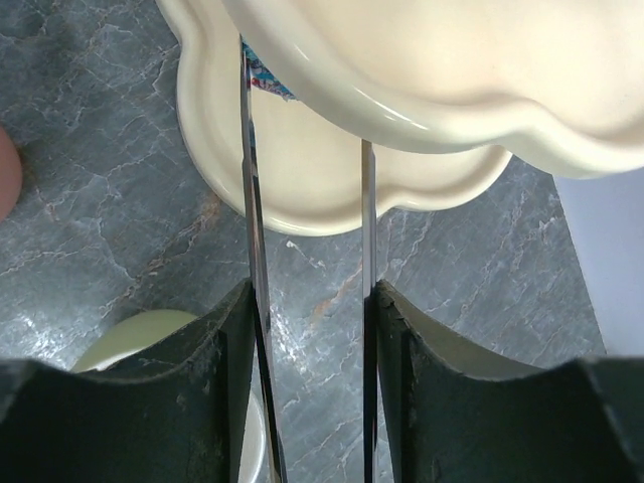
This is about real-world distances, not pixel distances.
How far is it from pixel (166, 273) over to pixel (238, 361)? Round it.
~6in
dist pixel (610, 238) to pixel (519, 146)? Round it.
~12in
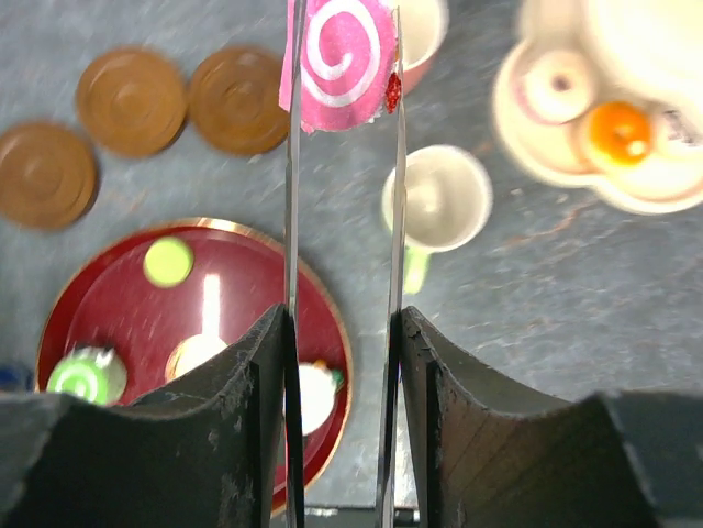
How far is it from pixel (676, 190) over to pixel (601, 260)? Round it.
~4in
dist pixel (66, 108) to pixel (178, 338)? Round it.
~10in
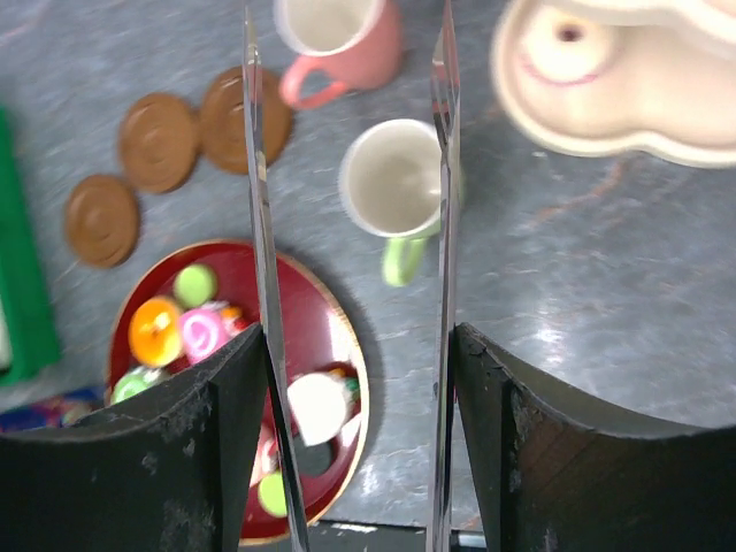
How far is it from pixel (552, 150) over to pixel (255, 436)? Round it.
~14in
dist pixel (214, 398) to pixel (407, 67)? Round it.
~16in
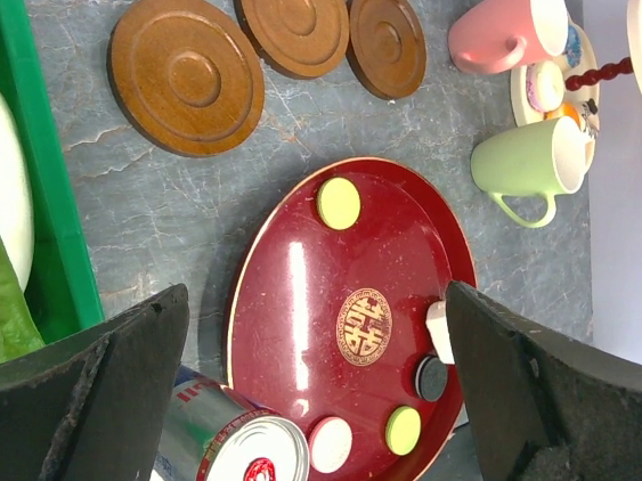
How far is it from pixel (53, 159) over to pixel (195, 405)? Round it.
~5in
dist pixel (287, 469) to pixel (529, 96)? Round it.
~23in
